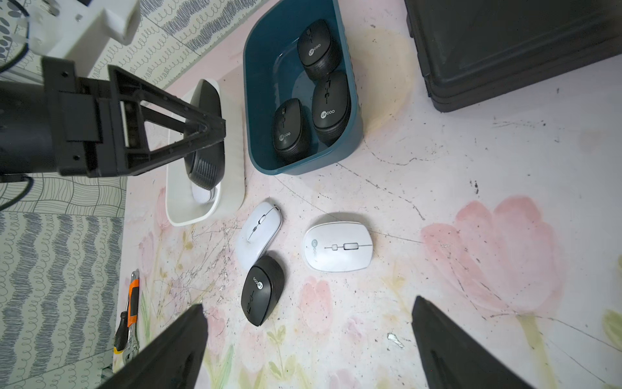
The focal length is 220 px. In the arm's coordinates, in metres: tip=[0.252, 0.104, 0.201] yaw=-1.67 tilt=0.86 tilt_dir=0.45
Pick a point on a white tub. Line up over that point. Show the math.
White tub: at (232, 188)
Going straight down, the gripper lands at: (393, 273)
Offset right in the image ≈ -0.239 m
Offset up in the image ≈ 0.115 m
Image right, in the arm's axes = (cos(yaw), sin(yaw)) = (cos(-1.67), sin(-1.67)) = (-0.099, -0.995)
Image up, in the arm's axes = (-sin(yaw), cos(yaw)) = (0.995, -0.099)
Move = offset right × image right + offset up × image up = -0.239 × (-0.099, -0.995) + 0.115 × (0.995, -0.099) = (0.138, 0.226) m
Target = tip + move = (0.252, 0.104) + (0.138, 0.226) = (0.390, 0.330) m
Length of the move = √(0.138² + 0.226²) = 0.265 m
Lined up to begin with (within 0.02 m)? 0.265 ≥ 0.02, so no
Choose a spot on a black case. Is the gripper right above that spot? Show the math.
Black case: at (504, 51)
Going straight down, the gripper lands at: (393, 273)
Offset right in the image ≈ 0.112 m
Offset up in the image ≈ 0.169 m
Image right, in the arm's axes = (cos(yaw), sin(yaw)) = (cos(-1.67), sin(-1.67)) = (-0.099, -0.995)
Image up, in the arm's axes = (-sin(yaw), cos(yaw)) = (0.995, -0.099)
Move = offset right × image right + offset up × image up = 0.112 × (-0.099, -0.995) + 0.169 × (0.995, -0.099) = (0.157, -0.128) m
Target = tip + move = (0.252, 0.104) + (0.157, -0.128) = (0.409, -0.024) m
Length of the move = √(0.157² + (-0.128)²) = 0.203 m
Lined up (within 0.02 m)? 0.203 ≥ 0.02, so no
